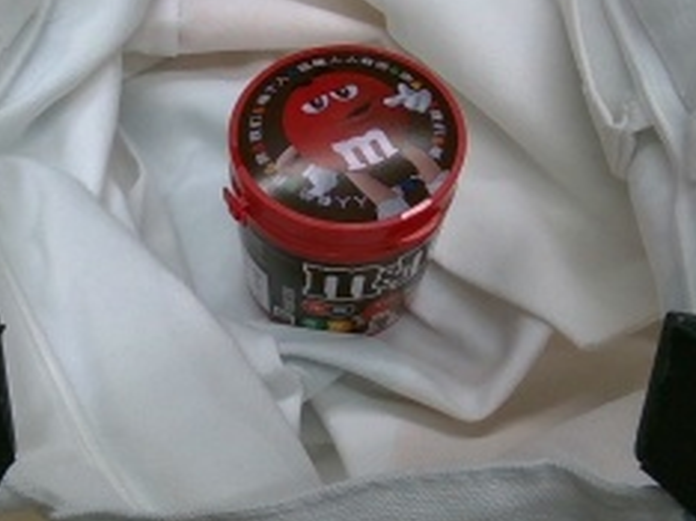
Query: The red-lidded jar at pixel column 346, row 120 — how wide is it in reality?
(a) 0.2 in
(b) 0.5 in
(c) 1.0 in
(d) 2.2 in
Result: (d)
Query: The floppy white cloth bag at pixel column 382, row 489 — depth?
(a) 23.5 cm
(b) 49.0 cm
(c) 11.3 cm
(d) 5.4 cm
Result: (c)
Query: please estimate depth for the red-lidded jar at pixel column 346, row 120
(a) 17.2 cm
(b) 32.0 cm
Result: (a)
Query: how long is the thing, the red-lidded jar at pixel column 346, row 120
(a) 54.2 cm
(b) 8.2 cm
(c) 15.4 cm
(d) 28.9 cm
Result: (b)
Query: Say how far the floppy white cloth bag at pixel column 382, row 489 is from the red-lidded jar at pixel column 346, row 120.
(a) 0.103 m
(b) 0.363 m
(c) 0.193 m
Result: (a)
